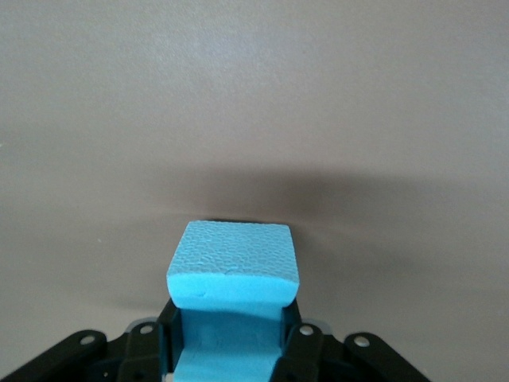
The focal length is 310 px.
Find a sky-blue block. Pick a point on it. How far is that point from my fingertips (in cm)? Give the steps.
Where the fingertips would meet: pixel (236, 304), depth ≈ 16.4 cm
Sky-blue block: pixel (234, 274), depth ≈ 13.3 cm
Forward = object depth - fingertip depth = 13.3 - 16.4 = -3.1 cm
Right of the fingertips ≈ 0.1 cm
Down from the fingertips ≈ -2.4 cm
Straight-line distance = √(forward² + right² + down²) = √((-3.1)² + 0.1² + (-2.4)²) = 3.9 cm
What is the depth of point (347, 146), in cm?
19.8
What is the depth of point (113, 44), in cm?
18.8
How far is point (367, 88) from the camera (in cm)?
18.9
